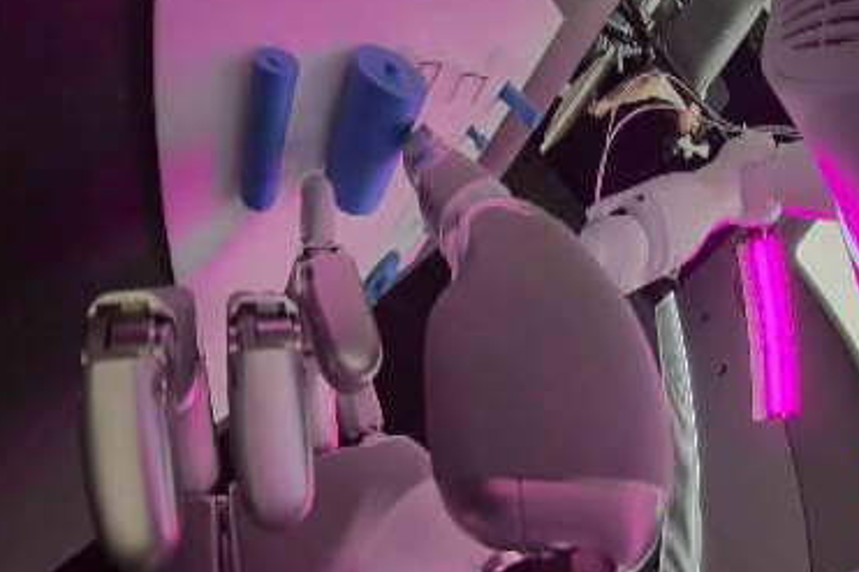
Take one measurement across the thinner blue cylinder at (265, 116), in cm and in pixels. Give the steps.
Real size ≈ 5.0 cm
Opposite edges: (251, 209), (277, 49)
Apparent size = sqrt((277 - 251)^2 + (209 - 49)^2) = 162 px
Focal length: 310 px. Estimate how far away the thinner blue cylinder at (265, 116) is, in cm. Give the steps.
Distance from the camera = focal length * real size / apparent size = 310 * 5.0 / 162 = 9.6 cm
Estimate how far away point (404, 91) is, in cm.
11.5
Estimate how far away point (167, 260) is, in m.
0.12
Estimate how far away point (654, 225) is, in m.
0.33
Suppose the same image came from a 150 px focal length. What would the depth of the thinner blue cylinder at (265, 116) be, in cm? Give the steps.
Distance from the camera = focal length * real size / apparent size = 150 * 5.0 / 162 = 4.6 cm
